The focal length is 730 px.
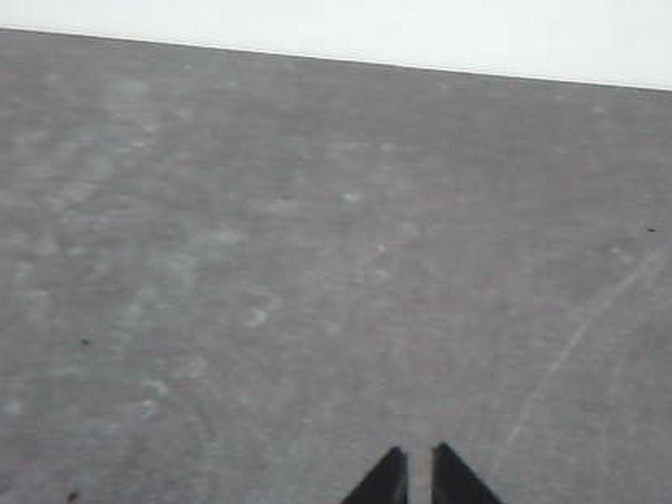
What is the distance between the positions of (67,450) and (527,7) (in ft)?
1.755

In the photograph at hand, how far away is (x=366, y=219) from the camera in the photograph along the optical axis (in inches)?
17.36

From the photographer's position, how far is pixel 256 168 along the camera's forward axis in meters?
0.497

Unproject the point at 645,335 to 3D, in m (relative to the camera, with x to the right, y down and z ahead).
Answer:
(0.152, 0.041, 0.348)

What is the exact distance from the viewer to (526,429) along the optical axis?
0.290 m

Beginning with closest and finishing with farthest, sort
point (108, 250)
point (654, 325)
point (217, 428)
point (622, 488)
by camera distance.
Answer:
1. point (622, 488)
2. point (217, 428)
3. point (654, 325)
4. point (108, 250)

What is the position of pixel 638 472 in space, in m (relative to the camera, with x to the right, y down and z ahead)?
(0.117, 0.085, 0.271)

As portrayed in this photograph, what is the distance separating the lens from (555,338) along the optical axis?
34.3cm

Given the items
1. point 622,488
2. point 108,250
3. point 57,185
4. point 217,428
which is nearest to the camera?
point 622,488

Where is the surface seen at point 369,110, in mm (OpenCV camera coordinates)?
(27, -114, 601)

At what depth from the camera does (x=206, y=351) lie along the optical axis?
331 millimetres

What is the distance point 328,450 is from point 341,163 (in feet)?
0.871

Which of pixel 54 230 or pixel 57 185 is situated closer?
pixel 54 230

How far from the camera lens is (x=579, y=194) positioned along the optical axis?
48.1 centimetres

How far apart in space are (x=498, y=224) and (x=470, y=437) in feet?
0.613

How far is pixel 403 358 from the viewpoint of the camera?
0.329 m

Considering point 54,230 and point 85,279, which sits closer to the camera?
point 85,279

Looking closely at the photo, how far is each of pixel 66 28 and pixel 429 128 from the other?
0.370 m

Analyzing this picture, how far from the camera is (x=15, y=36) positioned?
0.714 meters

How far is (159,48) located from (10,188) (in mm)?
294

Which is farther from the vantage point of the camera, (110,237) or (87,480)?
(110,237)

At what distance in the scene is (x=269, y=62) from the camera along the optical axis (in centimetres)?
68.8

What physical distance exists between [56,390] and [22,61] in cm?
43.6
